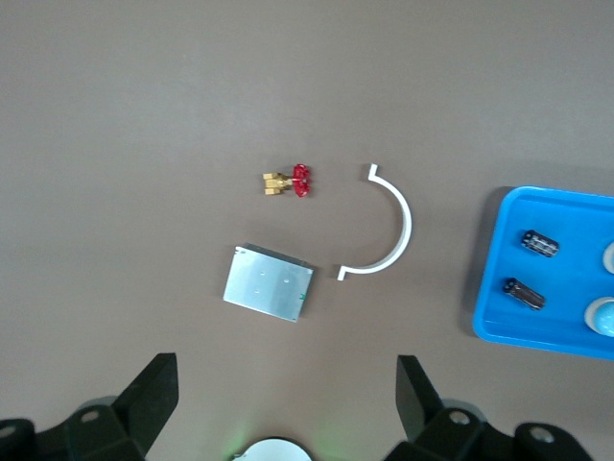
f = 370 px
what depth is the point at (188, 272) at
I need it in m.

0.660 meters.

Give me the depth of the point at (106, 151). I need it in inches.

24.6 inches.

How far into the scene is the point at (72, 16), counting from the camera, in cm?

Approximately 58.5 centimeters.

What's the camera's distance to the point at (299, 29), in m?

Around 0.569 meters.

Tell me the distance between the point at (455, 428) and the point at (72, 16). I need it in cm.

It's about 75.3 centimeters.

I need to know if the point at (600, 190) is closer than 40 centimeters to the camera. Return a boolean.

false

